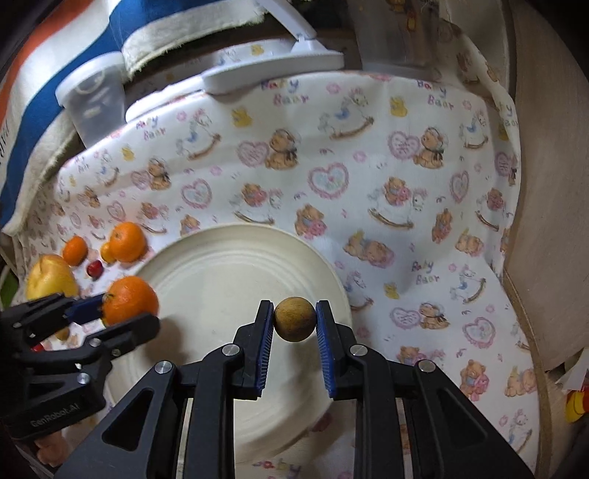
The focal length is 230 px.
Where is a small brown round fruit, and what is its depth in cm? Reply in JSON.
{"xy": [294, 320], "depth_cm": 10.9}
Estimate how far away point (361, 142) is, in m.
0.169
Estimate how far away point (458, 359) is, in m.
0.123
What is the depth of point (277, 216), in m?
0.219
